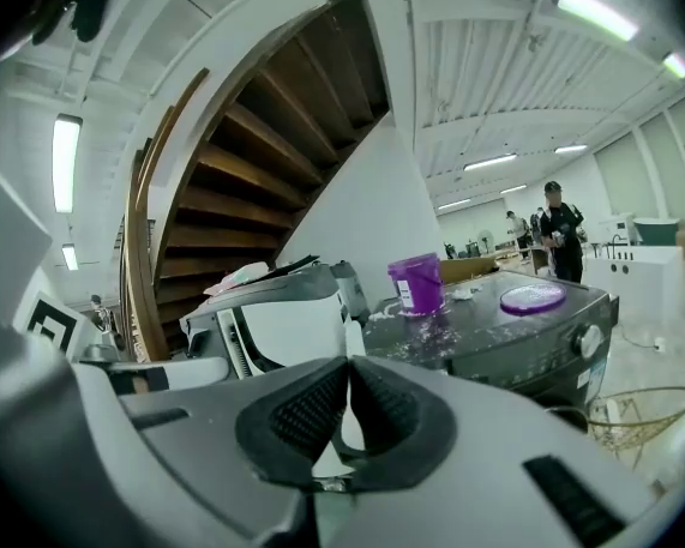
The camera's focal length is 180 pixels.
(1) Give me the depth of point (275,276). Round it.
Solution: 27 inches
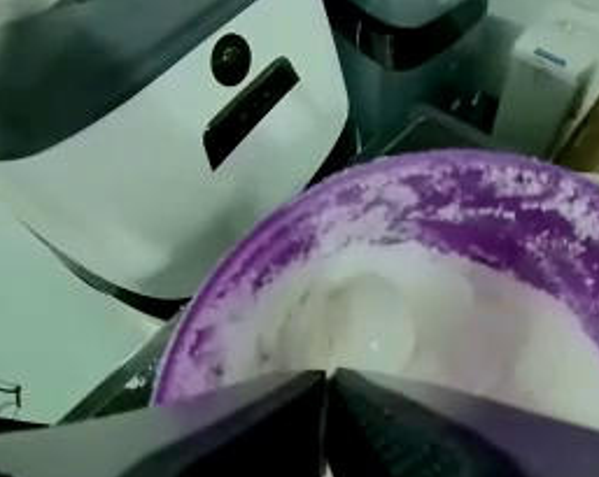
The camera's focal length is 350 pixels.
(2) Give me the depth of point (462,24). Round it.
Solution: 30 inches
